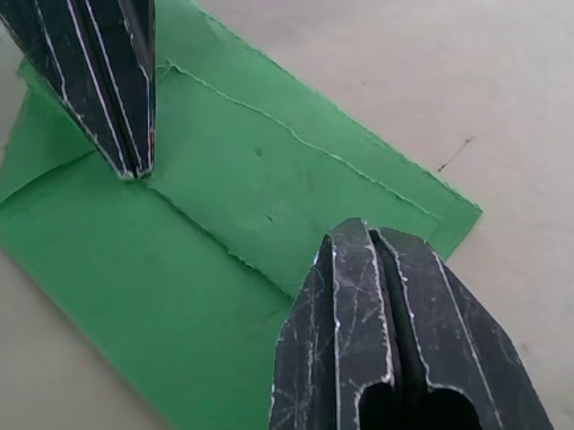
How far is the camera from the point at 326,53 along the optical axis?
0.130m

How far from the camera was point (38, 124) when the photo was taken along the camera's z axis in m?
0.119

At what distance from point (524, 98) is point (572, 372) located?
70 millimetres

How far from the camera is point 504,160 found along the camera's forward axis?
4.61 inches

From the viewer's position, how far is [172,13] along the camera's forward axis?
5.31 inches

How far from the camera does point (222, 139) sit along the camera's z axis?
0.388 ft

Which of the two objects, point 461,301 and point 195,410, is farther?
point 195,410

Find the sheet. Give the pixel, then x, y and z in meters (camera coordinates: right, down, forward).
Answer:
(246, 182), at (-0.009, -0.007, 0.113)

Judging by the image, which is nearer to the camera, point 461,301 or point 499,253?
point 461,301

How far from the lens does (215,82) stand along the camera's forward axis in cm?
12.6

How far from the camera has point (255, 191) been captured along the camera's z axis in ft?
0.367

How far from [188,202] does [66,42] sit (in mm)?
39

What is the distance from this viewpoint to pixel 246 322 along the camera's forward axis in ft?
0.321

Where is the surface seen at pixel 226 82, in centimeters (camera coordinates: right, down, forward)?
(-1.5, -3.2, 12.6)

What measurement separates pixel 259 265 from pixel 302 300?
29mm

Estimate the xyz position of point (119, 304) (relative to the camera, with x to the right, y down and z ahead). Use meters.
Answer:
(-0.031, 0.016, 0.100)

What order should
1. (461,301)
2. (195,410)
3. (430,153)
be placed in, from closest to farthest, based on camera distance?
1. (461,301)
2. (195,410)
3. (430,153)

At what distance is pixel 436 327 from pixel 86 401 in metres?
0.059
